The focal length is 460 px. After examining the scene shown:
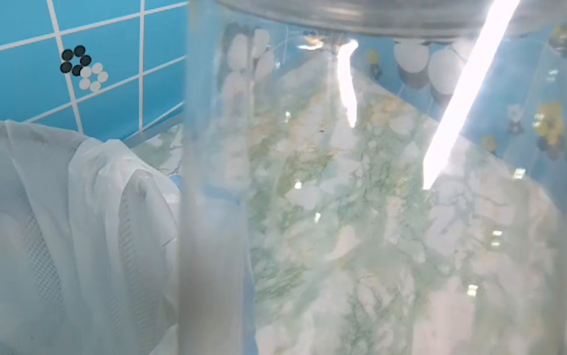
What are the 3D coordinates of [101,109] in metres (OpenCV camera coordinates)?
(-0.247, -0.092, 0.653)

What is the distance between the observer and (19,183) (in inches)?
11.59

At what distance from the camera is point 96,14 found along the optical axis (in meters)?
0.572

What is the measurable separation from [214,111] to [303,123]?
0.011 metres

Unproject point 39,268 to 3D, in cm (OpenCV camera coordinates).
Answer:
(-16.5, 5.7, 33.6)

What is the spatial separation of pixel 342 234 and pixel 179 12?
2.183 ft

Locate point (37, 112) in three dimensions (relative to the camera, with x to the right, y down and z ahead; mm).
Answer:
(-299, -78, 588)

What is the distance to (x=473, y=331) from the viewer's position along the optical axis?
5.7 centimetres

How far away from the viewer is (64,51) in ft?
1.865

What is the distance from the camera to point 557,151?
91 millimetres

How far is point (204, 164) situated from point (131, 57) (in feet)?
2.100

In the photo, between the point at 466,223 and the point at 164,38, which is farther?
the point at 164,38

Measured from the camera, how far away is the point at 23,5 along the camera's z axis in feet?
1.667

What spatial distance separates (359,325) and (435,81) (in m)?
0.030

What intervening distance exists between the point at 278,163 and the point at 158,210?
209 millimetres

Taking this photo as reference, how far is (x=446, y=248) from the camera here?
5.6 cm

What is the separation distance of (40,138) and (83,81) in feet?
1.184

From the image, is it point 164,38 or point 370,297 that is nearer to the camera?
point 370,297

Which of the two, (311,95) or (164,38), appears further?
(164,38)

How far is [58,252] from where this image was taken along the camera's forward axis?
324 mm

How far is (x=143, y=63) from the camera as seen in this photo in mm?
664
